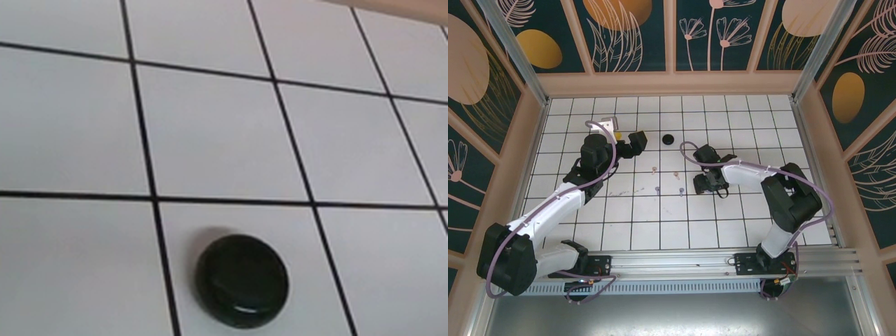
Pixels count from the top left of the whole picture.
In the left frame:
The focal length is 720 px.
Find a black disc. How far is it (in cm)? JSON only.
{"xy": [243, 282], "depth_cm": 35.5}
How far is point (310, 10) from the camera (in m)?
0.571
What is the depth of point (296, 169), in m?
0.448
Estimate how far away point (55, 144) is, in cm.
37.7
